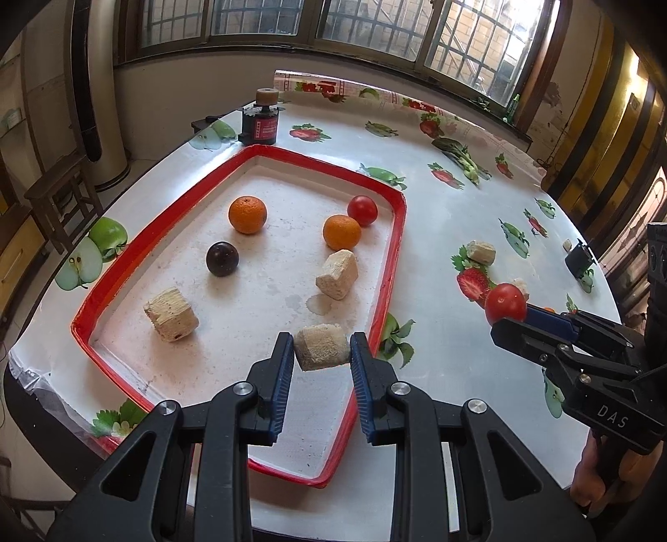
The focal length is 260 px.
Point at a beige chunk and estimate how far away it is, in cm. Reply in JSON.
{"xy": [322, 347], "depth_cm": 11.1}
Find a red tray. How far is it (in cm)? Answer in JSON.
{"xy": [390, 266], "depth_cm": 21.6}
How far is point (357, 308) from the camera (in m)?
0.21
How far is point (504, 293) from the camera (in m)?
0.13
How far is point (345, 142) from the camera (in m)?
0.42
